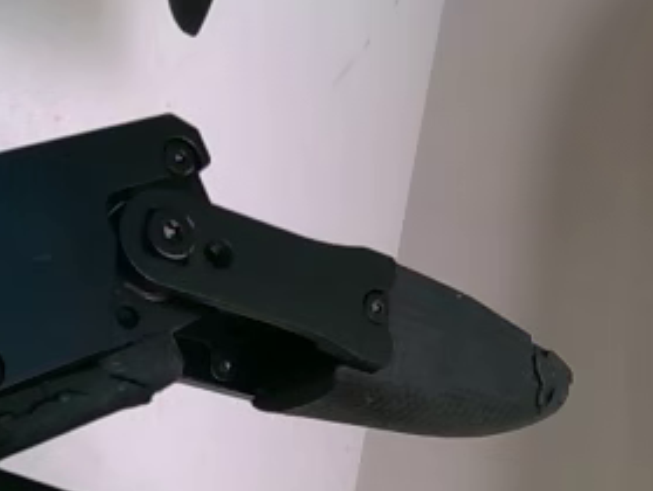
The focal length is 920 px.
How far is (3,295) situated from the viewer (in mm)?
81

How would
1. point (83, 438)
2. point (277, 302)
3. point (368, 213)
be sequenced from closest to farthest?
point (277, 302) → point (83, 438) → point (368, 213)

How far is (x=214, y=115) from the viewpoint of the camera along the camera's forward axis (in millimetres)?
435

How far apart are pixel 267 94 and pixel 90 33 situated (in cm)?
17.9

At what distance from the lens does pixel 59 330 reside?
0.273ft

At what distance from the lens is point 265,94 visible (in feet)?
1.635

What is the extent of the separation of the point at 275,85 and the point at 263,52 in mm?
23

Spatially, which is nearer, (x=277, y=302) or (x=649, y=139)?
(x=277, y=302)

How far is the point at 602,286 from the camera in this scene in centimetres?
91.2

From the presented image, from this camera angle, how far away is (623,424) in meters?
0.849

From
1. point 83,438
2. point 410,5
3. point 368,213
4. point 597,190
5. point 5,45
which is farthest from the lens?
point 597,190

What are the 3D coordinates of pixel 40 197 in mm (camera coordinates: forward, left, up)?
(86, 27, 5)

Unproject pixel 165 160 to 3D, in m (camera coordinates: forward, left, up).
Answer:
(0.097, 0.017, 0.009)

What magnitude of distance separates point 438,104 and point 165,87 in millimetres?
616

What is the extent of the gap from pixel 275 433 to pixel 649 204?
0.549m

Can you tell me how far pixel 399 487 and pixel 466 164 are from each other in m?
0.337

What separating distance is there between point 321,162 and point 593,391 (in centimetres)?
41.3

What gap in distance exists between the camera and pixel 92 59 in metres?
0.333

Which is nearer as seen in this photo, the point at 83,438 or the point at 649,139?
the point at 83,438

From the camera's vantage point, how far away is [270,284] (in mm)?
96

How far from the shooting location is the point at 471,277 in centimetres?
92.6

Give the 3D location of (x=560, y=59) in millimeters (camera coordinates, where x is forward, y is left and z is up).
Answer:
(1019, -242, 192)

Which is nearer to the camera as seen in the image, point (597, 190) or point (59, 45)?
point (59, 45)
